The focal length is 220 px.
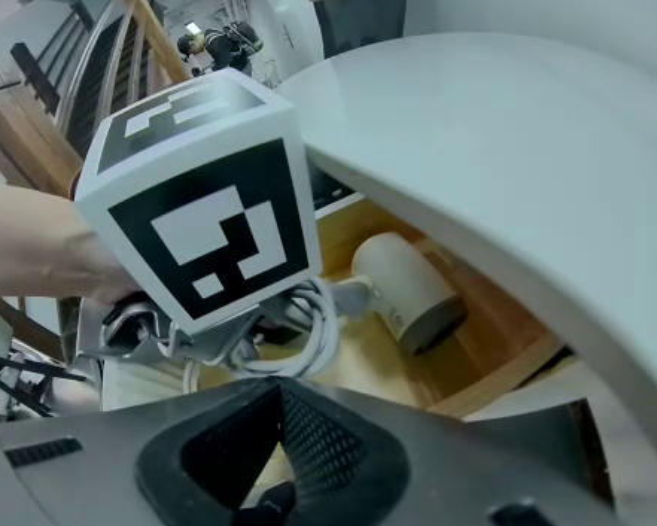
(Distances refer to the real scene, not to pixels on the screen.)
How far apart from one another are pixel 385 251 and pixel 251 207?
0.177 meters

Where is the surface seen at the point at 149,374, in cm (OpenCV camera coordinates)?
(-12.5, 8.2, 11.9)

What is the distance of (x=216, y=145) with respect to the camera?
6.2 centimetres

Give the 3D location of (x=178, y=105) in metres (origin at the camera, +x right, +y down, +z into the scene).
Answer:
(-0.062, -0.072, 0.074)

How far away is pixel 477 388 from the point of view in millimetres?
118

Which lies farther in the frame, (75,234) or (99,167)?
(75,234)

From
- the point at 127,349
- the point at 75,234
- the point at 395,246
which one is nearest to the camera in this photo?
the point at 75,234

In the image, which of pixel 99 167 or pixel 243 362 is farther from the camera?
pixel 243 362

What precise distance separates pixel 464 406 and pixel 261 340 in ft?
0.438

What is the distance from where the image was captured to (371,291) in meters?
0.224

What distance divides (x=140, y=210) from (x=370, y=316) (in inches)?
9.68

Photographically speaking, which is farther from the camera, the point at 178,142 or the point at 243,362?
the point at 243,362

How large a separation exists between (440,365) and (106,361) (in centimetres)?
29.0

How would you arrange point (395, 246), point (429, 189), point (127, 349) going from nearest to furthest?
point (429, 189)
point (127, 349)
point (395, 246)

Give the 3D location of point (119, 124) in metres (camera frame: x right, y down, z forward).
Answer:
(-0.093, -0.068, 0.068)

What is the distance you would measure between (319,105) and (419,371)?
236 mm

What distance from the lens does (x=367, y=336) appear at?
0.820 ft

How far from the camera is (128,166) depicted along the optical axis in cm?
5.1

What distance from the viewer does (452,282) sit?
10.54 inches

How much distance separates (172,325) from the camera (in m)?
0.092

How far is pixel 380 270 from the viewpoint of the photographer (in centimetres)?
22.8

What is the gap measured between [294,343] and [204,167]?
13.3 cm

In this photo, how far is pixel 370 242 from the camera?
24.5cm
